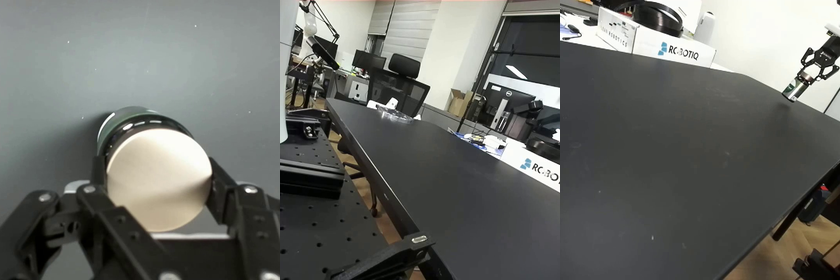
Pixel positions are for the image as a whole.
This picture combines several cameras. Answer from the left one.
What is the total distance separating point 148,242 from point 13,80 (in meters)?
0.210

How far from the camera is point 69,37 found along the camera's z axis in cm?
25.5

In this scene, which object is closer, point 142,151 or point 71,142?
point 142,151

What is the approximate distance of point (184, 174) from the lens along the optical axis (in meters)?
0.153

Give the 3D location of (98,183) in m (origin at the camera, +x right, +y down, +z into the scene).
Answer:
(-0.019, 0.020, 0.129)

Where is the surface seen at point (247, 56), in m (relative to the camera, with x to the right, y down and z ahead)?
(0.114, -0.089, 0.325)

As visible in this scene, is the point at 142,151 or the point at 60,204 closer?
the point at 60,204

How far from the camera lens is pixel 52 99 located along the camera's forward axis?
25.4cm

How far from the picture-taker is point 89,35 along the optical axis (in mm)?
261

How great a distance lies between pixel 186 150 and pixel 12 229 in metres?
0.093

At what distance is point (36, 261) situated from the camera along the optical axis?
99 mm

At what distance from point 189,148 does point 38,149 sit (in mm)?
156

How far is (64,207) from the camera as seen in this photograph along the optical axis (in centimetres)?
11.5

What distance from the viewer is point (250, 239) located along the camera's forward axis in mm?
91

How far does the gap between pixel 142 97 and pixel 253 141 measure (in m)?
0.141

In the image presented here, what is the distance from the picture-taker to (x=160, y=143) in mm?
149

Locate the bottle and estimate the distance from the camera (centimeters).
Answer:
[160,187], 15.2 centimeters

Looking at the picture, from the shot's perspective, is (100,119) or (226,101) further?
(226,101)
